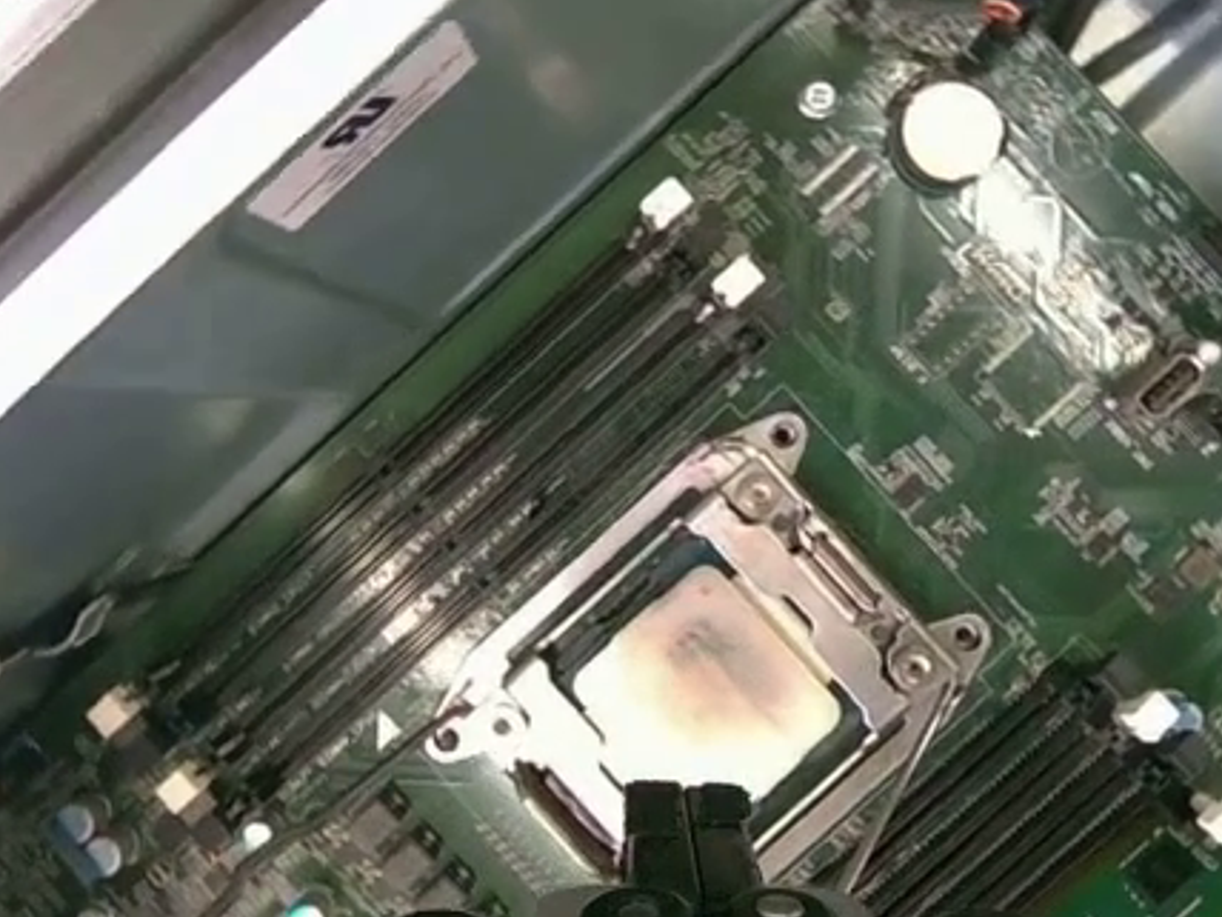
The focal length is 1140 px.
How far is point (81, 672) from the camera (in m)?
0.237
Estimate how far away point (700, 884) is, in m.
0.121
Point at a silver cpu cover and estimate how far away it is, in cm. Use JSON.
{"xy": [715, 641], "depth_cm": 22.5}
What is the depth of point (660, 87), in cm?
21.3
